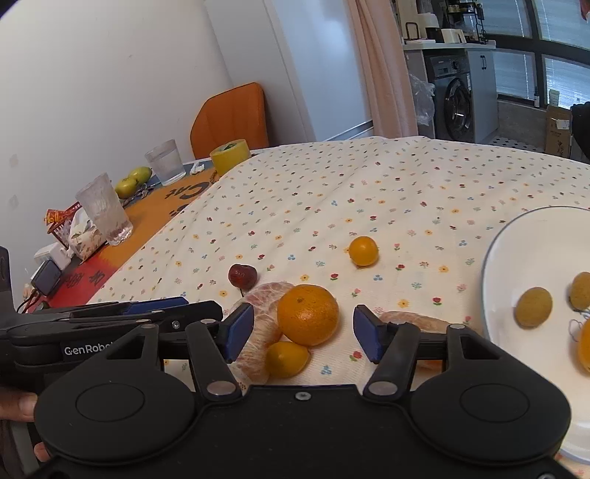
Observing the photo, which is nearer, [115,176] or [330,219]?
[330,219]

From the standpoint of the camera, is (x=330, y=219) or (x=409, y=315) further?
(x=330, y=219)

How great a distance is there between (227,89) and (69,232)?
1062mm

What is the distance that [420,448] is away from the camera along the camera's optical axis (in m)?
0.036

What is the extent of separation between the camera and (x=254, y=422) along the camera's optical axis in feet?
0.150

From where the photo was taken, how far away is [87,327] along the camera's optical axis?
98 millimetres

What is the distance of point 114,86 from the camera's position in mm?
853

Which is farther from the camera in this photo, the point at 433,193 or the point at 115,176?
the point at 115,176

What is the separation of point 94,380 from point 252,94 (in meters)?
1.143

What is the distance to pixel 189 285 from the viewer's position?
276mm

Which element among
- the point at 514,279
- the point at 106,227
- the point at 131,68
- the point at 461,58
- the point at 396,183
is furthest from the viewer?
the point at 461,58

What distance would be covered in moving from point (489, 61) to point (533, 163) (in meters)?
2.236

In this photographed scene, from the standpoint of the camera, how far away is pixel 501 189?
0.842 feet

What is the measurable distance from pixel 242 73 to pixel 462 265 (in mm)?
1220

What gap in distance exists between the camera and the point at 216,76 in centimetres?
112.4

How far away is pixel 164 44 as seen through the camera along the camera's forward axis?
906 mm

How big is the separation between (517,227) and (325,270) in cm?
16.7

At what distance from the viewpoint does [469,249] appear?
206mm

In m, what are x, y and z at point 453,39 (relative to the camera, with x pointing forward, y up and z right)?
(1.221, 1.345, 0.981)

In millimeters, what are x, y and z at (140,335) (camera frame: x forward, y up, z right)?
(75, -30, -54)

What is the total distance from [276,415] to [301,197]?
1.064 ft

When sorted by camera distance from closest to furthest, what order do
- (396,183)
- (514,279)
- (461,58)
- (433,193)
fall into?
1. (514,279)
2. (433,193)
3. (396,183)
4. (461,58)

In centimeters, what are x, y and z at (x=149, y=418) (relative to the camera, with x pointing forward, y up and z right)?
(4.0, -3.5, -3.1)
